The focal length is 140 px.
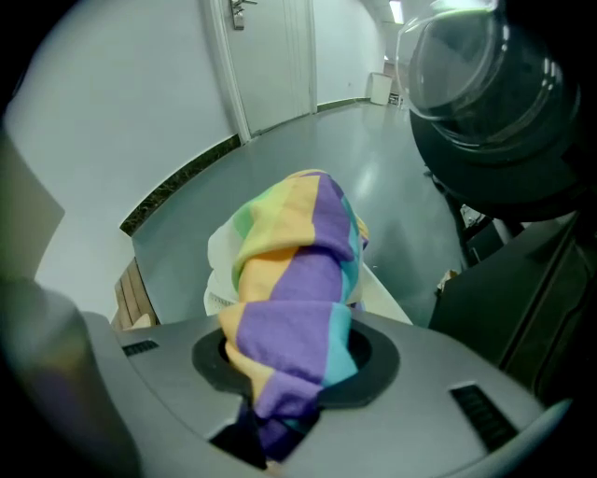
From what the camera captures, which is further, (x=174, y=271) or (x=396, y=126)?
(x=396, y=126)

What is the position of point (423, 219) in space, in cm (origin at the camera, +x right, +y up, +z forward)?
(50.7, 6.4, 46.2)

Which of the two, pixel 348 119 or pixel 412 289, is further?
pixel 348 119

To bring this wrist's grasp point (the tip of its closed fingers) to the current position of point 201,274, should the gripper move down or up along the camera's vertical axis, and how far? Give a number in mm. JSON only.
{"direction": "down", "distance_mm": 75}

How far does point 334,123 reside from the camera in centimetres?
111.7

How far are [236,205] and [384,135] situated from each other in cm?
135.2

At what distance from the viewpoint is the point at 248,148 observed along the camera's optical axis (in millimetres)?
856

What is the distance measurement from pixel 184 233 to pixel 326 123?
143.1 cm

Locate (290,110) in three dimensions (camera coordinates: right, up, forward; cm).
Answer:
(-7.9, 121.3, 109.8)

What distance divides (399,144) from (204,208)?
4.752 feet

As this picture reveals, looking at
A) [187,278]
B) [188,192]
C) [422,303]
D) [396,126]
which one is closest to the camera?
[422,303]

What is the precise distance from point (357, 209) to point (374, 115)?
6.659ft

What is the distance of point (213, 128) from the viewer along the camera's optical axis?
0.668m

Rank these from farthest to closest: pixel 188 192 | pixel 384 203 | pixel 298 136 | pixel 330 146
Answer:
pixel 298 136, pixel 330 146, pixel 188 192, pixel 384 203

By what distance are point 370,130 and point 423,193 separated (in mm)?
921

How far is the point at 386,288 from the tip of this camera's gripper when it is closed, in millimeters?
354

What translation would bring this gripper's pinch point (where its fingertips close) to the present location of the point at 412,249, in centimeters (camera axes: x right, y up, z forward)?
(39.0, 0.5, 28.9)

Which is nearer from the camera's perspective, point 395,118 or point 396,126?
point 396,126

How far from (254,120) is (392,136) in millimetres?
1199

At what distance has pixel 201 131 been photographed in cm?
62.2

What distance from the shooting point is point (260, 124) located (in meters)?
0.939

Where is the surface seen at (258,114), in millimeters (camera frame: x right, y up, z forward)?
(-310, 944, 871)

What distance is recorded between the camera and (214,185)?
645 mm

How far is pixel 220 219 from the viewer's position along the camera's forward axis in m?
0.511

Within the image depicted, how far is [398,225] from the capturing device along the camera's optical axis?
1.488ft

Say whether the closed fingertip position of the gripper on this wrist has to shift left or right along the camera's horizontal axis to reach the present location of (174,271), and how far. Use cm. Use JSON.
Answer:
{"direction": "left", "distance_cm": 44.0}

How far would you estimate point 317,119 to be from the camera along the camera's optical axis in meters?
1.194
